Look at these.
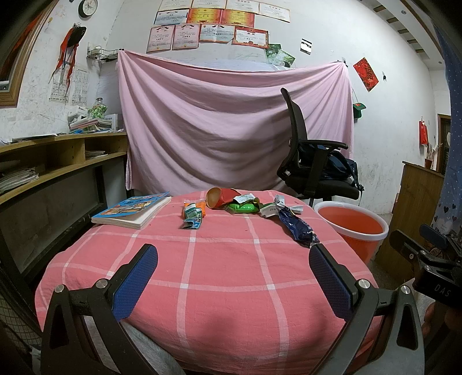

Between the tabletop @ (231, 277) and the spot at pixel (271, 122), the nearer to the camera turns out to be the tabletop @ (231, 277).
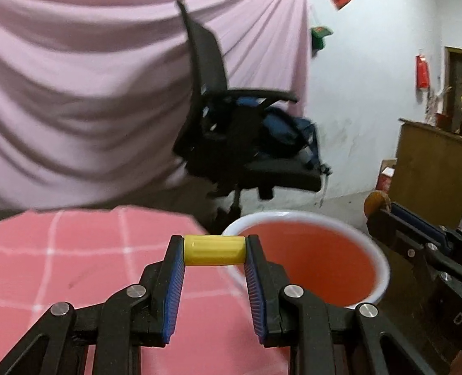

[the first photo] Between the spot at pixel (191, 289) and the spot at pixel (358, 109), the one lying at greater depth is the spot at pixel (358, 109).
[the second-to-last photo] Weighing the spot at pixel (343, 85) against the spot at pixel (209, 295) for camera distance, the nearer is the spot at pixel (209, 295).
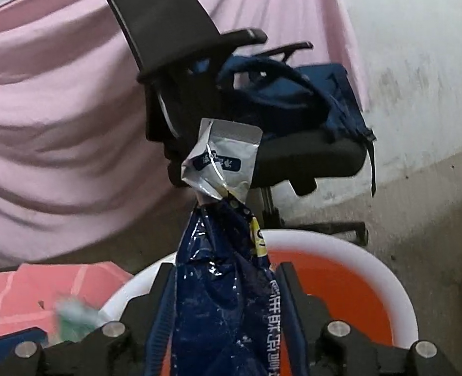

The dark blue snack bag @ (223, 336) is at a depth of 3.8 in.
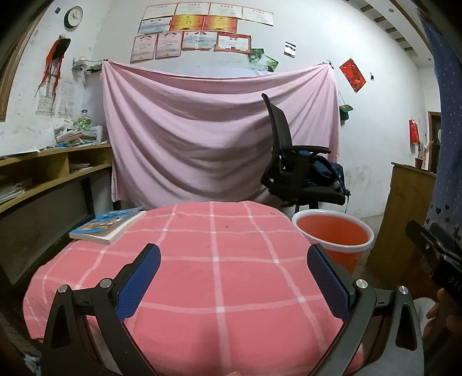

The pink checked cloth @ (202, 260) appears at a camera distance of 10.8 in.
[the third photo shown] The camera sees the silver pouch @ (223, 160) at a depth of 5.2 in.
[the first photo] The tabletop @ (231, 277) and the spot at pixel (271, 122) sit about 46.0 in from each other.
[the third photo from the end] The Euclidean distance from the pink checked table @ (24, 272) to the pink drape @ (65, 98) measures 31.6 in.
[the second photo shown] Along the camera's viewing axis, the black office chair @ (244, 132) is 24.5 in out.
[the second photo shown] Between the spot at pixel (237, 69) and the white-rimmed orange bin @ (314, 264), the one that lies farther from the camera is the spot at pixel (237, 69).
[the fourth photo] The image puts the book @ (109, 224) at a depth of 12.9 in.
